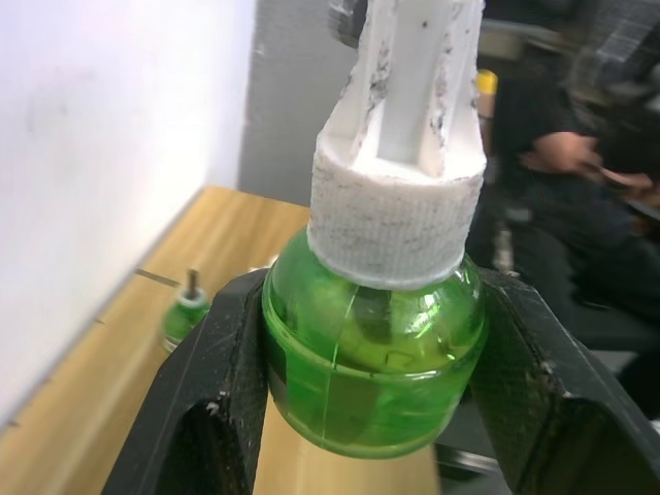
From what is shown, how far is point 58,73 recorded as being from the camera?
0.248 m

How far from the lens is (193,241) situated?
0.458 metres

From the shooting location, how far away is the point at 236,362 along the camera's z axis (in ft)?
0.201

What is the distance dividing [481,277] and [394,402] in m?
0.028

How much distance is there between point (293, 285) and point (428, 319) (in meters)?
0.023

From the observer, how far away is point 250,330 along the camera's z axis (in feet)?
0.225

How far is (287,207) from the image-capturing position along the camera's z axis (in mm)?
562

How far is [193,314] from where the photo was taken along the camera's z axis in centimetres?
33.2

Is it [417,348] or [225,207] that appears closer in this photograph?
[417,348]

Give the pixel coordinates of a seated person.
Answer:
[562, 155]

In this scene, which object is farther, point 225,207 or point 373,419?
point 225,207

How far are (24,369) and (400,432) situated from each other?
1.015 feet

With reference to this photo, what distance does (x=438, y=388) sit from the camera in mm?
69

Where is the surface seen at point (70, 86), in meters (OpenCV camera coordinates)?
(-0.168, -0.104, 0.260)

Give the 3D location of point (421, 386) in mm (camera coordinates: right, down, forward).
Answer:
(15, 23, 67)

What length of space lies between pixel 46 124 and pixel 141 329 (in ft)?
0.579

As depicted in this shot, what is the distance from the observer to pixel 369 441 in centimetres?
7.3

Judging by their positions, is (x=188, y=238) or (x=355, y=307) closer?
(x=355, y=307)
